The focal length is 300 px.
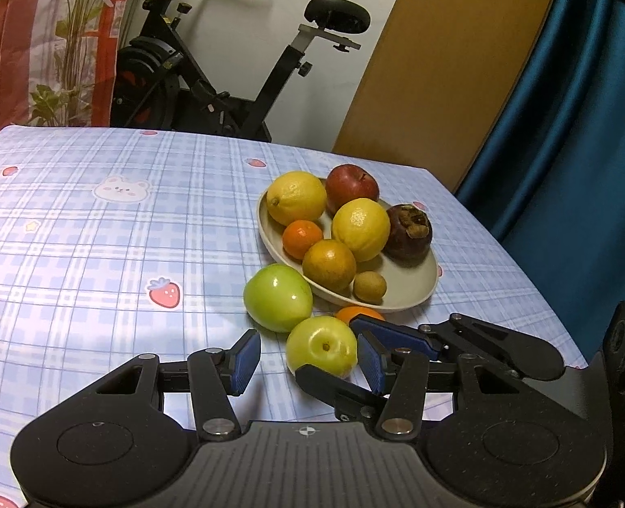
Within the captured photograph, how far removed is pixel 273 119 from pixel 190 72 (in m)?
0.442

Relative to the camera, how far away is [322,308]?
0.243 m

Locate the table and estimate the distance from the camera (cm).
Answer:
(110,234), 22.0 cm

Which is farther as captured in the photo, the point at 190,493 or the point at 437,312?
the point at 437,312

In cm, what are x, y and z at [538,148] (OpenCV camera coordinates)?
(49.2, -23.5, 49.7)

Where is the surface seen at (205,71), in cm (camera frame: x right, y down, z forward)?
(-47.0, -81.3, 111.1)

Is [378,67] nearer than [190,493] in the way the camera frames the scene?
No

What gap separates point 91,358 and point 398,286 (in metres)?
0.265

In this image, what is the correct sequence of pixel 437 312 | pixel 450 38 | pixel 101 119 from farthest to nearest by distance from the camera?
pixel 101 119
pixel 450 38
pixel 437 312

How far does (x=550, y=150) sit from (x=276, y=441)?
69.7 centimetres

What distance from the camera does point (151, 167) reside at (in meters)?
0.311

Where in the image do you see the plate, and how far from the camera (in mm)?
[411, 293], 283 mm

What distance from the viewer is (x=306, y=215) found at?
0.281 meters

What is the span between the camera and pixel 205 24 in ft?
3.205

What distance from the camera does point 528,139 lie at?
0.527 m

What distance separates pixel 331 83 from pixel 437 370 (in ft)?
4.194

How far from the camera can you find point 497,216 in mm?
622

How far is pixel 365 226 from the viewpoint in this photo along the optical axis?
10.46 inches

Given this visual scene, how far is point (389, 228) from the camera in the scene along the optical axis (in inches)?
11.14
